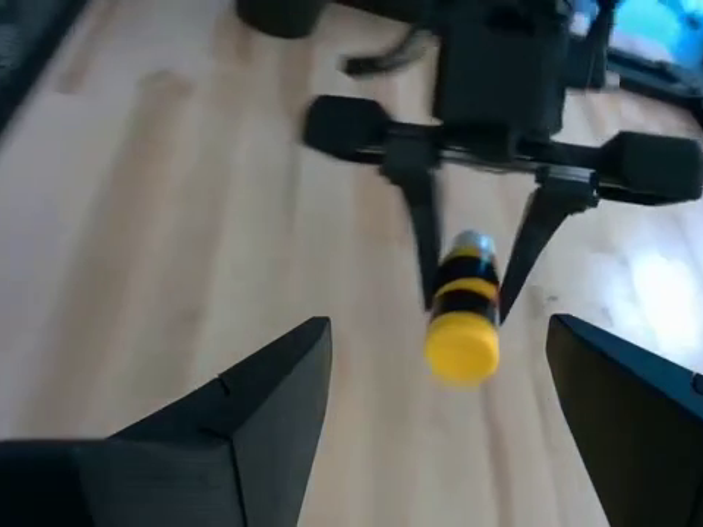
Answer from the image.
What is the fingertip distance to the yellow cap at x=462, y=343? 10.1 centimetres
